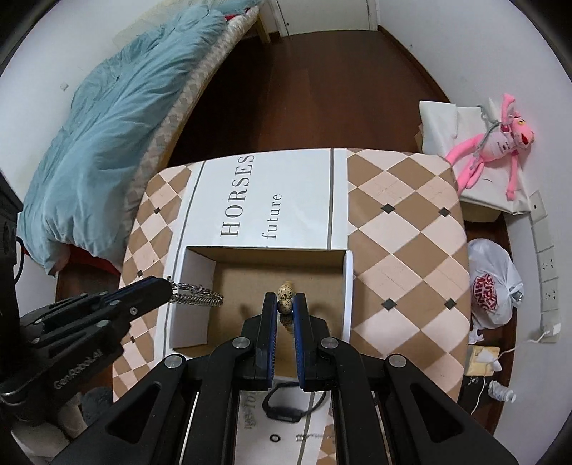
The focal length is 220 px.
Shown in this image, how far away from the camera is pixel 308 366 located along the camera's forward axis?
2.64 inches

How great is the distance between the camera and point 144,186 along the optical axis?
0.451 metres

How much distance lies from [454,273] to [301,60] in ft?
5.258

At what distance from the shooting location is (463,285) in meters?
0.203

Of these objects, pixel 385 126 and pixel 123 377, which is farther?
pixel 385 126

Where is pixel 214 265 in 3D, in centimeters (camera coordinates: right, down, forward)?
(-9.3, 2.9, 28.2)

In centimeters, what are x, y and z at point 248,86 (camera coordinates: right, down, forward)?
(-23.1, -100.1, 114.0)

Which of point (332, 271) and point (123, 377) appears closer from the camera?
point (332, 271)

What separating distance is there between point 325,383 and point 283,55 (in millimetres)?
1860

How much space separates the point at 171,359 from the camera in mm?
63

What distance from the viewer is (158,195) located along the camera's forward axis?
37.0 cm

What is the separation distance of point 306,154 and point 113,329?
12.43 inches

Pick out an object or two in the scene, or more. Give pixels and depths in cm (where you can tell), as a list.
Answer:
- box floor (321,286): 24.8 cm
- pink plush (497,143)
- black watch (286,404): 21.3 cm
- silver chain (195,295)
- checkered table (404,229): 24.5 cm
- tan bead bracelet (286,295)

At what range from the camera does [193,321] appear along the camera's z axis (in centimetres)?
23.6

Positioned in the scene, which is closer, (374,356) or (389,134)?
(374,356)

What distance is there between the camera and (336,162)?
0.973ft

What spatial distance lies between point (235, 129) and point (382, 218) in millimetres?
1012

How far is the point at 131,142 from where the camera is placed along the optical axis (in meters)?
0.379
